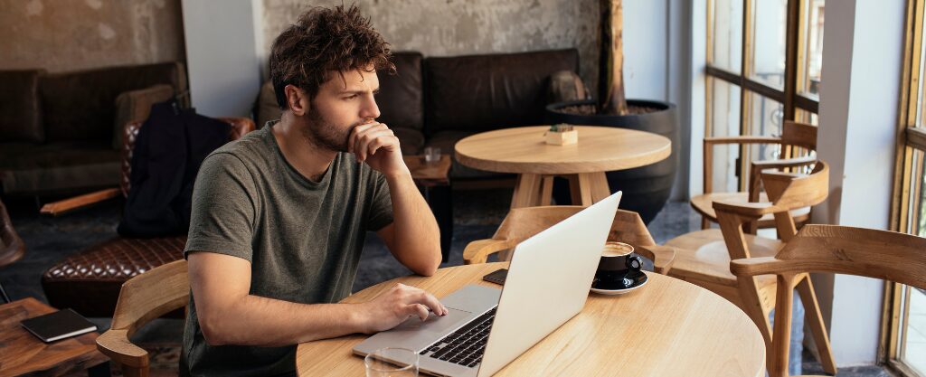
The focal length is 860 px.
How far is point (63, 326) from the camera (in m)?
2.205
